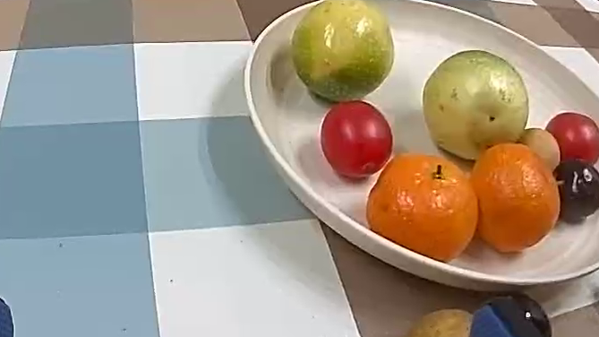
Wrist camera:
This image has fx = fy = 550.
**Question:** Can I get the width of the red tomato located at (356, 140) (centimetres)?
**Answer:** 3.3 centimetres

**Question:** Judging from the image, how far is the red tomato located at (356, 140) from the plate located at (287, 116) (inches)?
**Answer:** 2.0 inches

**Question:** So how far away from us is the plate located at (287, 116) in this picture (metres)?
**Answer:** 0.287 metres

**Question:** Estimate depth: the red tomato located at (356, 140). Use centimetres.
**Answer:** 24.5 centimetres

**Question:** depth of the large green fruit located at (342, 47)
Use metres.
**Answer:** 0.273 metres

